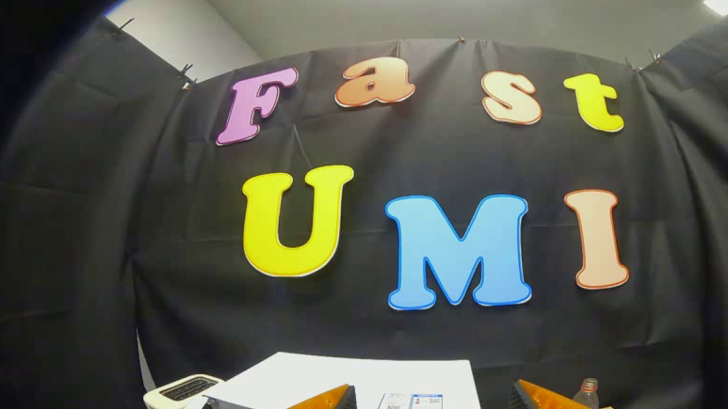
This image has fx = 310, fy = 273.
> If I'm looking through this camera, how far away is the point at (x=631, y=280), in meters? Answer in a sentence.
Looking through the camera, the point at (x=631, y=280) is about 0.514 m away.
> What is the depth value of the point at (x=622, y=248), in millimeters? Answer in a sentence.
The point at (x=622, y=248) is at a depth of 553 mm.
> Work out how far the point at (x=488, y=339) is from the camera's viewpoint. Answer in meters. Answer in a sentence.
The z-distance from the camera to the point at (x=488, y=339) is 0.579 m.
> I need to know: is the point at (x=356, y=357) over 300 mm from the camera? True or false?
true
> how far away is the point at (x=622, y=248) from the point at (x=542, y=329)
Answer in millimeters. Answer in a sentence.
The point at (x=542, y=329) and the point at (x=622, y=248) are 329 mm apart.
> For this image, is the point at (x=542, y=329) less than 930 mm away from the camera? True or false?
true
